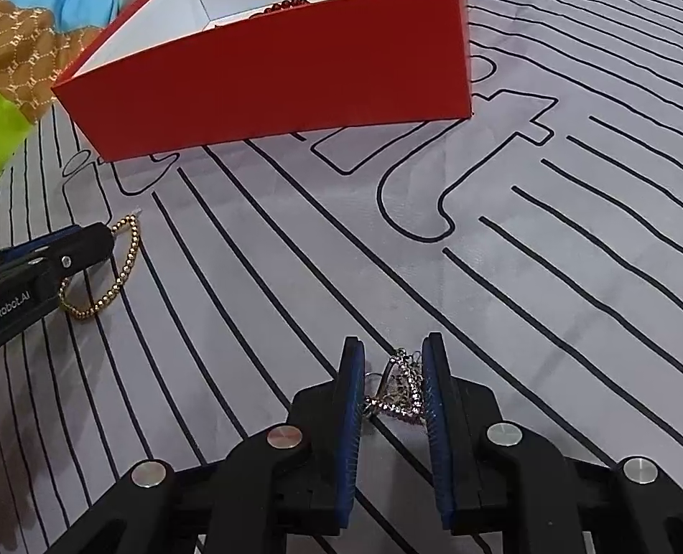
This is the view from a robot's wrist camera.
Checking the spot at pixel (135, 340) against the spot at pixel (143, 428), the one with less depth is the spot at pixel (143, 428).
The scene depth at the spot at pixel (72, 447) is 15.3 cm.
From the look of it, the spot at pixel (510, 95) is 18.1 cm from the camera.
The actual distance between the spot at pixel (510, 95) and the spot at pixel (143, 428) is close to 20.9 cm.
The spot at pixel (657, 79) appears at a camera distance of 16.0 cm.
The real-world distance between the spot at pixel (135, 340) and the spot at pixel (410, 324) is approximately 11.4 cm.
The distance separating the spot at pixel (282, 351) and the spot at pixel (72, 447) is roughly 10.5 cm.
Looking through the camera, the spot at pixel (282, 351) is about 15.0 cm away.
